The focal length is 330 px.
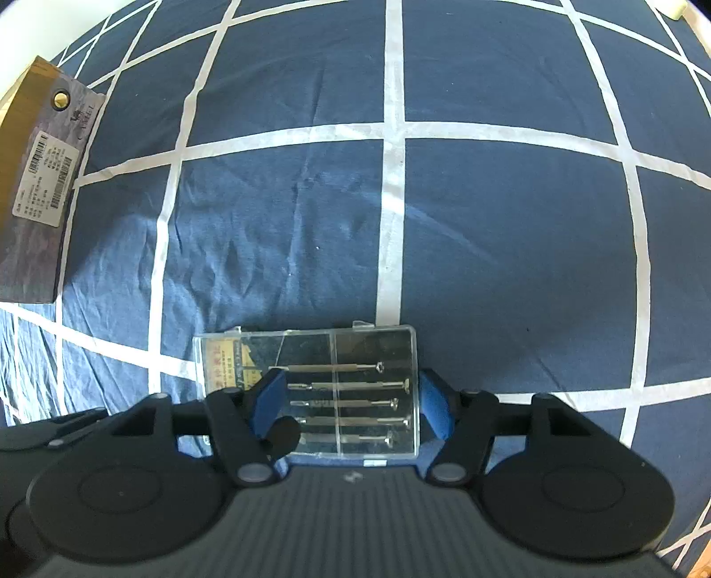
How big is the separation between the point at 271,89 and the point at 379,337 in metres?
0.185

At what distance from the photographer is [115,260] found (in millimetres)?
213

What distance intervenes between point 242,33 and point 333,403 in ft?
0.980

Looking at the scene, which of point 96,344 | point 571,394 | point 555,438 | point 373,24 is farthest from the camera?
point 96,344

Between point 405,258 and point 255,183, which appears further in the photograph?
point 255,183

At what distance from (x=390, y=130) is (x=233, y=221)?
0.110 metres

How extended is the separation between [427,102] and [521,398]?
0.180 m

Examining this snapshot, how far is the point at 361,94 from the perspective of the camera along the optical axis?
18.2 centimetres

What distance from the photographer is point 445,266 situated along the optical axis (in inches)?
6.54

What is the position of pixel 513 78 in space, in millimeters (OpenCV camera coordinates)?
(108, -145, 163)

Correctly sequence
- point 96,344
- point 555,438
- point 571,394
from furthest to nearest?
point 96,344
point 571,394
point 555,438

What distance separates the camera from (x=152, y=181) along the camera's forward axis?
0.210 m

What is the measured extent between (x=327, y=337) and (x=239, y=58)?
233 millimetres

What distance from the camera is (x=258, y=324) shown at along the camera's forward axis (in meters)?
0.184

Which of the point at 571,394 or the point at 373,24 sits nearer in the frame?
the point at 571,394

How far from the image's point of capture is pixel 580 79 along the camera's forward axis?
0.503 feet

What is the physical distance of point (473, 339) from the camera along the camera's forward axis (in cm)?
16.1

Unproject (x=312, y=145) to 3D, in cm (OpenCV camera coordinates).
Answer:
(-2.3, -9.2, 18.5)

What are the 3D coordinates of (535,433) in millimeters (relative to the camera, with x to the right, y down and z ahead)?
(44, 32, 65)

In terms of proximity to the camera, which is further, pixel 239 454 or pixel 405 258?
pixel 405 258

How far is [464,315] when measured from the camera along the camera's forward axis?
0.533ft

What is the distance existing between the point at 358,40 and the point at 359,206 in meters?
0.137

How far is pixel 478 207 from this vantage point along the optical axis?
0.539 ft
